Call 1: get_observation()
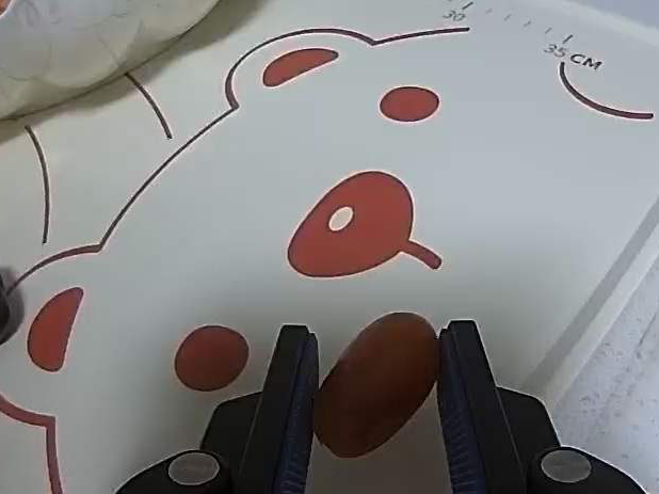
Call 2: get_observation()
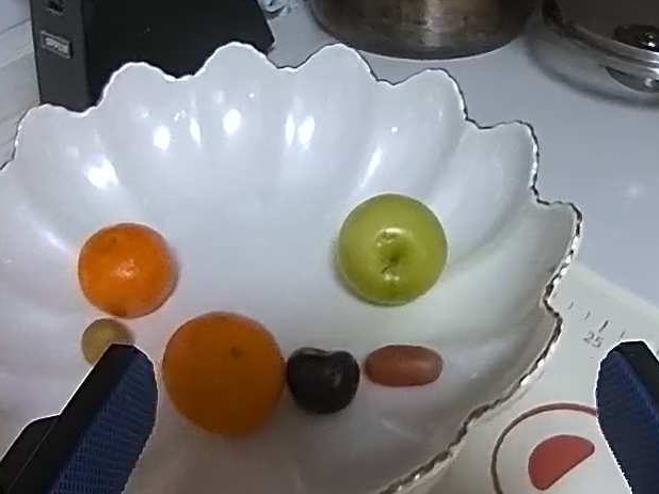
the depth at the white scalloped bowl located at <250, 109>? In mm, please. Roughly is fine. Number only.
367
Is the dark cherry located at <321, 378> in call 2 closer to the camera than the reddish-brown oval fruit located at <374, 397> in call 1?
no
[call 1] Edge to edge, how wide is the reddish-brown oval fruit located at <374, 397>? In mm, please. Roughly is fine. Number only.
18
